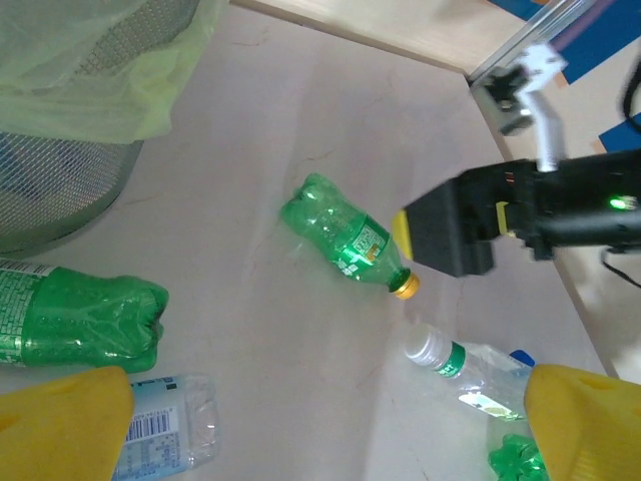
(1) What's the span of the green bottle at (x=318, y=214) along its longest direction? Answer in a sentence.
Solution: It's 6.3 inches long.
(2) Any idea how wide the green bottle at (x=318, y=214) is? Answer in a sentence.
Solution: My estimate is 2.2 inches.
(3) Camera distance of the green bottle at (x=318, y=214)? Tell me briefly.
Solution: Estimated at 14.7 inches.
